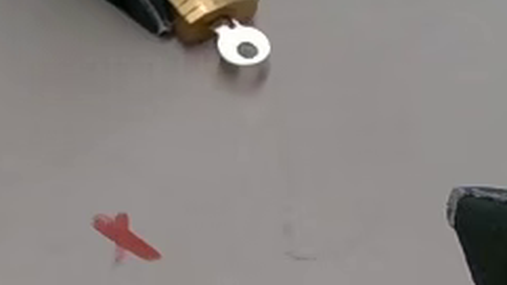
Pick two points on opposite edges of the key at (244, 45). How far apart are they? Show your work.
True size ~ 1.3 cm
Endpoints: (216, 45), (269, 45)
Size in pixels = 269 - 216 = 53 px
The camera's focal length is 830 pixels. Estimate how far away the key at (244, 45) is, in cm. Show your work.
Depth = focal length * true size / size in pixels = 830 * 1.3 / 53 = 20.4 cm
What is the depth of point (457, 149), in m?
0.19
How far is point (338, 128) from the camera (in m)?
0.20
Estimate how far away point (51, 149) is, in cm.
19.0
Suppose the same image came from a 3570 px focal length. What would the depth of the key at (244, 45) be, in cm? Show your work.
Depth = focal length * true size / size in pixels = 3570 * 1.3 / 53 = 87.6 cm
